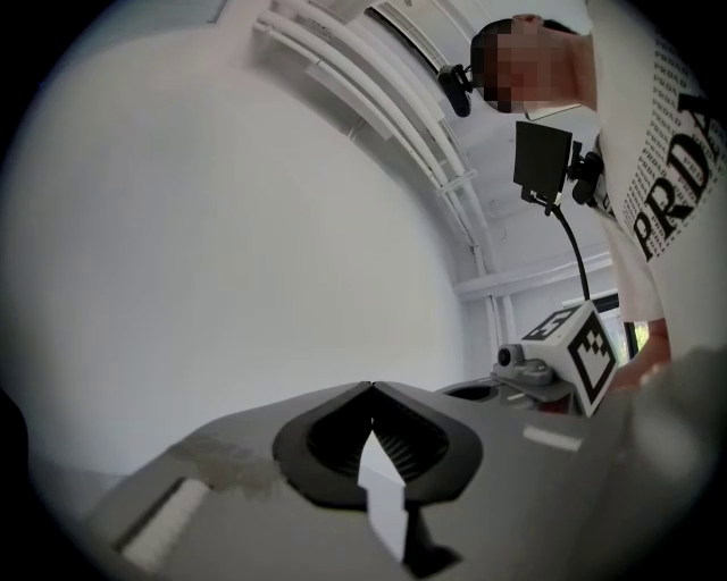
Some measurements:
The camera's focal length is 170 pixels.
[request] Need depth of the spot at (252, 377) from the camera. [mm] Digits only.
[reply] 409
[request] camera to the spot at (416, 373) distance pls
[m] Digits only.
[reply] 0.96
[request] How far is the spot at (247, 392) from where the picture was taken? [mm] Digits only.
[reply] 386
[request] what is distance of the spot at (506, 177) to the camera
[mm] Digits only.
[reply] 1556
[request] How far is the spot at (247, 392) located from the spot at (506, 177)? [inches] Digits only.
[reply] 116
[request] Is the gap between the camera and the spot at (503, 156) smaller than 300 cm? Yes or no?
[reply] yes
